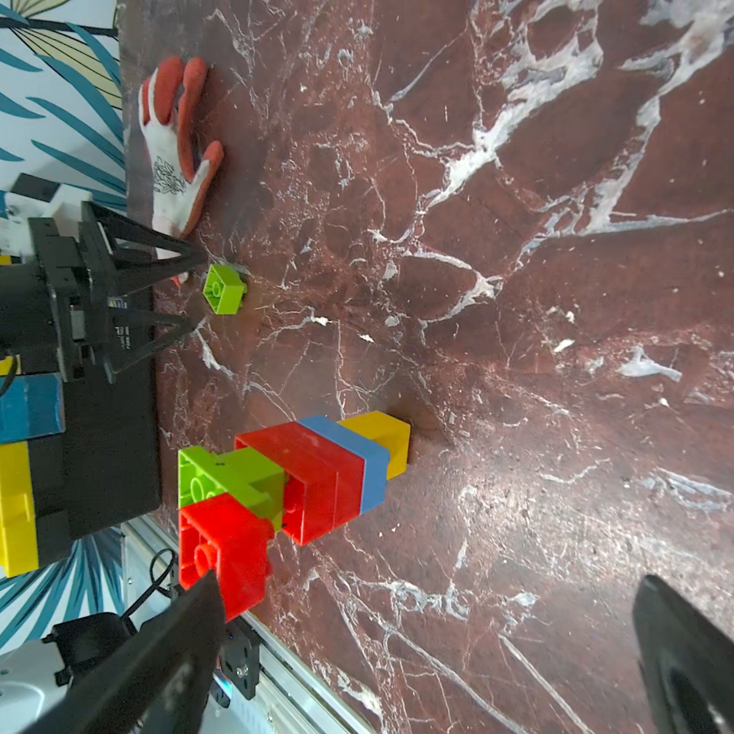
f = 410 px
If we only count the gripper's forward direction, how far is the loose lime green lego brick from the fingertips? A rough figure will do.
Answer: Something like 30cm.
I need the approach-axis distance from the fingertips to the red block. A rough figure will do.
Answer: 10cm in the pointing direction.
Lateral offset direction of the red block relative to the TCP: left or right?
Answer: Confirmed: left.
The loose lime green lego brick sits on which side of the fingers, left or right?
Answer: Hmm, left.
